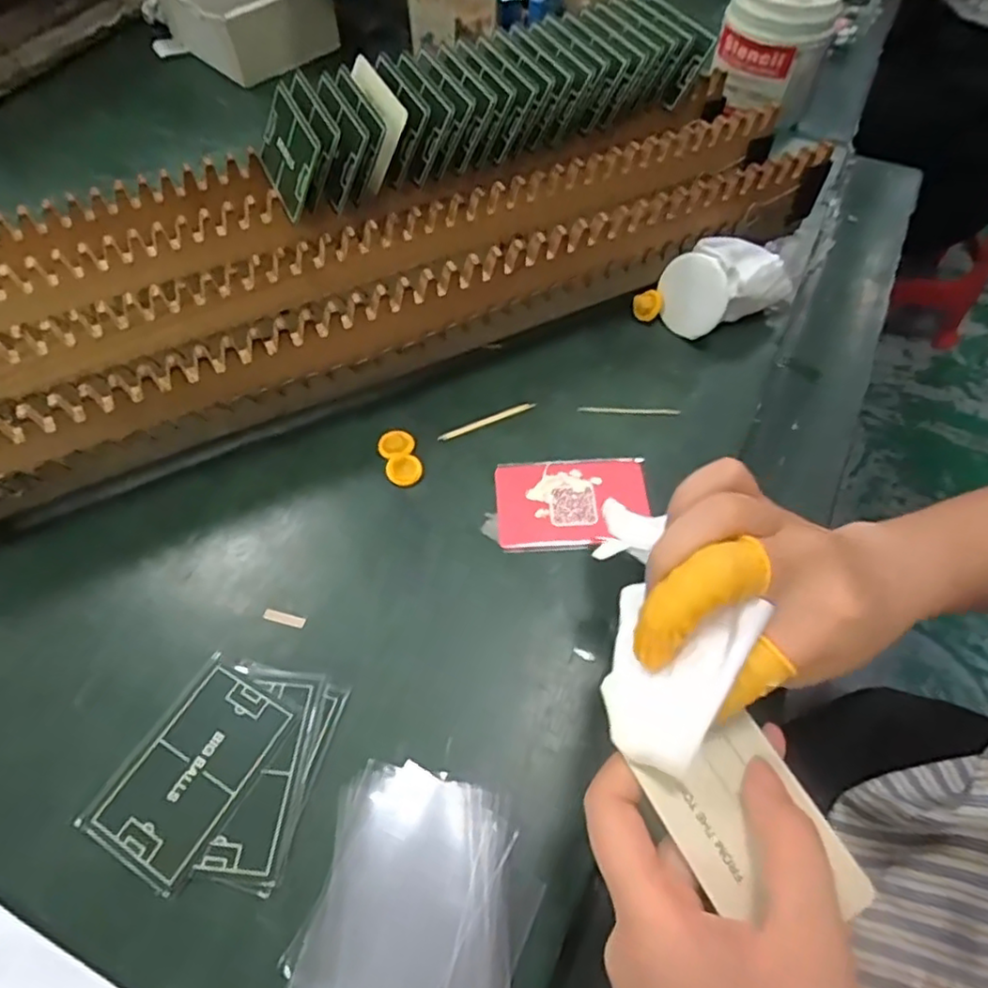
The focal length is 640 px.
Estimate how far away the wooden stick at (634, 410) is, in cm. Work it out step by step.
Endpoints: (577, 410), (680, 412)
Physical size ≈ 6.4 cm
Size in the image = √((680 - 577)² + (412 - 410)²) = 103 px
Depth = focal length · physical size / size in the image = 640 · 6.4 / 103 = 39.8 cm
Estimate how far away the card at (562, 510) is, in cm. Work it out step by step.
Endpoints: (495, 507), (648, 499)
Physical size ≈ 8.8 cm
Size in the image = √((648 - 495)² + (507 - 499)²) = 153 px
Depth = focal length · physical size / size in the image = 640 · 8.8 / 153 = 36.8 cm
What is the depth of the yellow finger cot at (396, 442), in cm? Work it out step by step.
Endpoints: (377, 444), (416, 444)
Physical size ≈ 2.3 cm
Size in the image = 416 - 377 = 39 px
Depth = focal length · physical size / size in the image = 640 · 2.3 / 39 = 37.7 cm
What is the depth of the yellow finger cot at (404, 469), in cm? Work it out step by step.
Endpoints: (385, 471), (423, 471)
Physical size ≈ 2.3 cm
Size in the image = 423 - 385 = 38 px
Depth = focal length · physical size / size in the image = 640 · 2.3 / 38 = 38.7 cm
